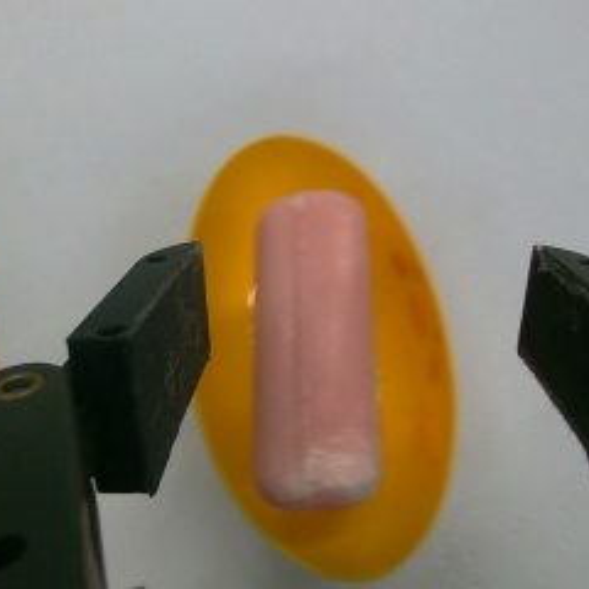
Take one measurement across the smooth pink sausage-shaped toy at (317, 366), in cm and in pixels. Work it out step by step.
Actual size ≈ 7.3 cm
Edges: (317, 192), (317, 506)
Apparent size = 506 - 192 = 314 px
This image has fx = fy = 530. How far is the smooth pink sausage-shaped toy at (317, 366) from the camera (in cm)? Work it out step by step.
Depth = focal length × actual size / apparent size = 530 × 7.3 / 314 = 12.3 cm
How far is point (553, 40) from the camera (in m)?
0.255
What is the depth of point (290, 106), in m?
0.235
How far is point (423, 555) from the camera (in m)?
0.179
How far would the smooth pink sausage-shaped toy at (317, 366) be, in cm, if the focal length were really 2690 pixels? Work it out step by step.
Depth = focal length × actual size / apparent size = 2690 × 7.3 / 314 = 62.5 cm
